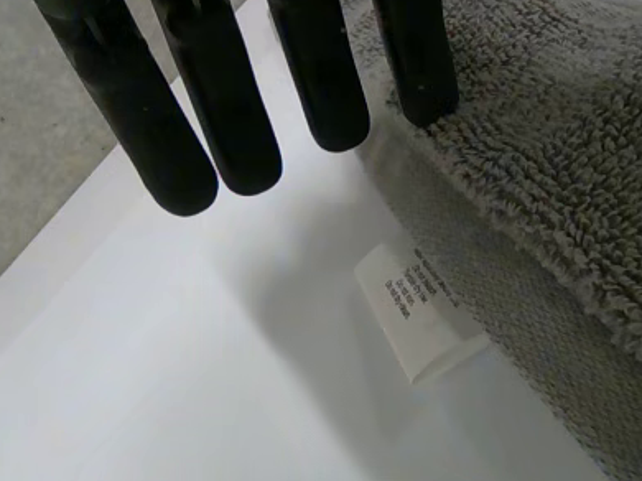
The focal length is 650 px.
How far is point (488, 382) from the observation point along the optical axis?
120mm

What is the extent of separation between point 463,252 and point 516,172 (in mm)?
20

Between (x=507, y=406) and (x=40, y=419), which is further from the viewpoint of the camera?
(x=40, y=419)

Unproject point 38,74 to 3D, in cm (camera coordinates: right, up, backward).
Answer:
(-19.6, 11.6, -46.8)

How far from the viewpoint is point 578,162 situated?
0.120 metres

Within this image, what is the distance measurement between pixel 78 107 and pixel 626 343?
0.460m

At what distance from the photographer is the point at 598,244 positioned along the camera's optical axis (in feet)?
0.350

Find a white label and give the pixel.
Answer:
(417, 312)

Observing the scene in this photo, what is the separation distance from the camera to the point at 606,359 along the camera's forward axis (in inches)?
3.83

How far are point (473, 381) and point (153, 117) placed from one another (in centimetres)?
8.0

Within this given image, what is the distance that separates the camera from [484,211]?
13.0cm

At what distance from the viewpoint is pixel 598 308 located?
10.0 centimetres

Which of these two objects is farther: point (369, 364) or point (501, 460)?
point (369, 364)

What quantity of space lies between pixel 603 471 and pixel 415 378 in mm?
45

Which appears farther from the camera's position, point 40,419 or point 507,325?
point 40,419

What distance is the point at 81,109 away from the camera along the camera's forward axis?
1.588 ft

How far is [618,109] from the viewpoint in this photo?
0.122 meters

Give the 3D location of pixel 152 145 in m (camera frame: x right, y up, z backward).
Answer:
(-0.033, 0.019, -0.131)
